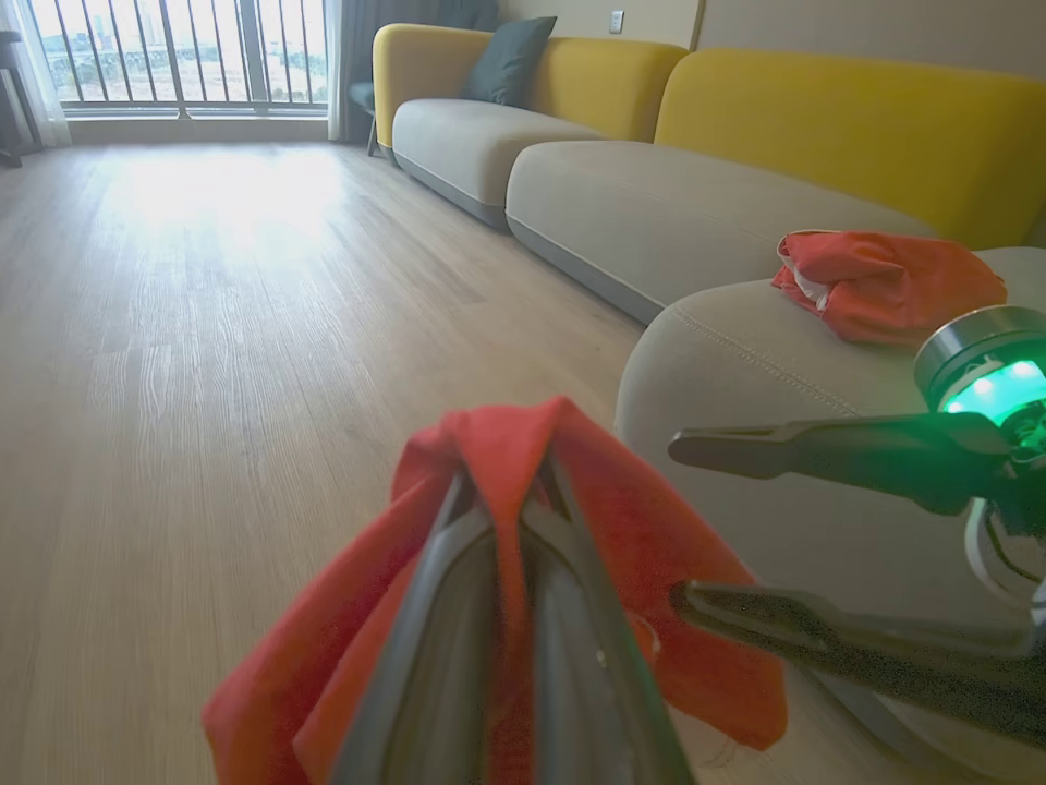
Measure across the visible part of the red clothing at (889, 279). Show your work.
Actual span ≈ 11.0 cm
Opposite edges: (884, 342), (894, 234)
Apparent span = √((894 - 884)² + (342 - 234)²) = 108 px
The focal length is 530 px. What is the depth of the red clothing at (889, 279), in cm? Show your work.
Depth = focal length · actual span / apparent span = 530 · 11.0 / 108 = 54.0 cm
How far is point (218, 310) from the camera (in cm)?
130.5
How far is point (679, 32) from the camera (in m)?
2.12
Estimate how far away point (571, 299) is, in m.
1.51
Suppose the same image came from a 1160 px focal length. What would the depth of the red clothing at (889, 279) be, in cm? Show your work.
Depth = focal length · actual span / apparent span = 1160 · 11.0 / 108 = 118.1 cm
